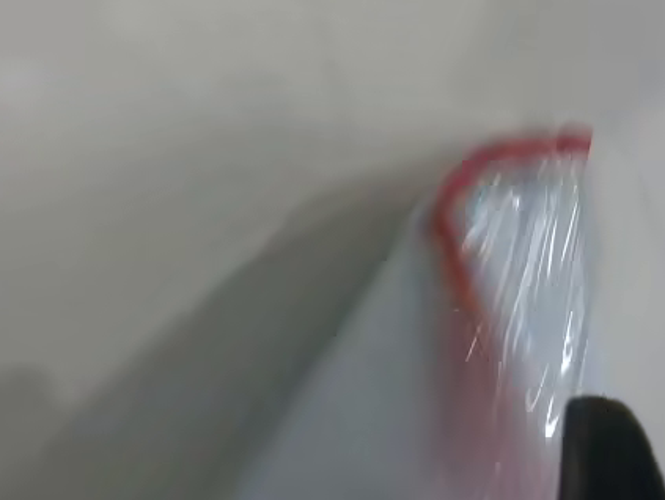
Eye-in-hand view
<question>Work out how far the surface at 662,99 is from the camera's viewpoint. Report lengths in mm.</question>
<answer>516 mm</answer>
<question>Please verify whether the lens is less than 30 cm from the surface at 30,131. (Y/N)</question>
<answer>Y</answer>
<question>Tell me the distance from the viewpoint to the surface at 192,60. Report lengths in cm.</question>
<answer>27.5 cm</answer>
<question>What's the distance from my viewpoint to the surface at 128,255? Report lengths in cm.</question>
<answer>25.1 cm</answer>
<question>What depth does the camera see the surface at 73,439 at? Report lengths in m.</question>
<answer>0.231 m</answer>
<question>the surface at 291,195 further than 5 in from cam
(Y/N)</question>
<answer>Y</answer>
